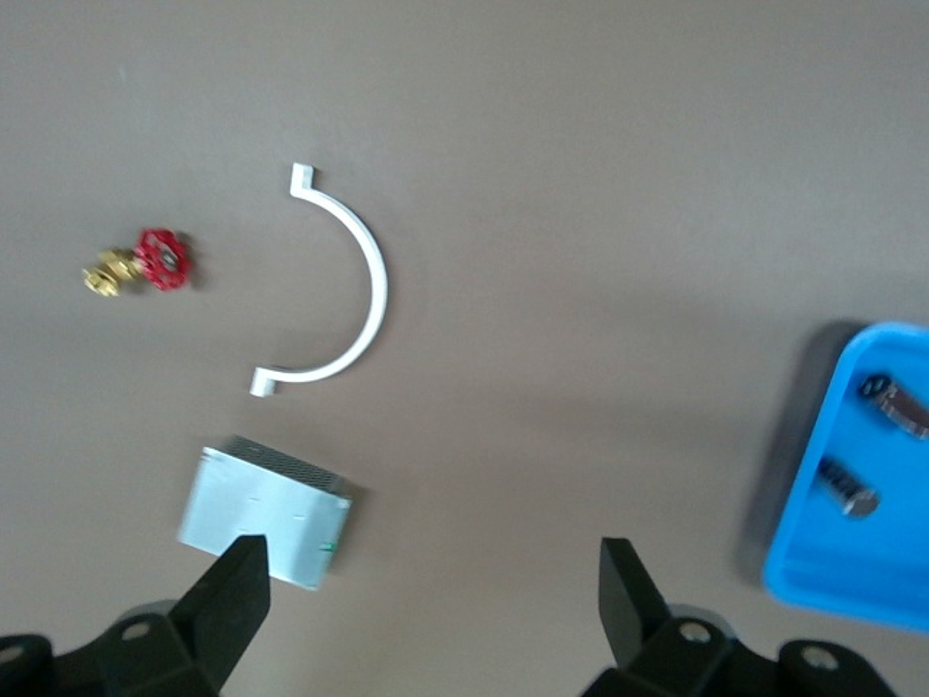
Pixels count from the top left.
For the red valve, give the up-or-down offset from the gripper's boresight in the wrist image. Round it. Target offset 11 cm up.
How much approach distance remains between the fingertips and the red valve? Round it. The red valve: 29 cm.
What's the left-right separation from the fingertips to the red valve? Round it. Just about 23 cm to the left.
Along the gripper's pointing direction, how far is the fingertip plane from the electrolytic capacitor at 860,500? Round it. Approximately 29 cm.
Could you tell me how far to the left or right the electrolytic capacitor at 860,500 is from the fingers? Round it. 33 cm to the right or so.
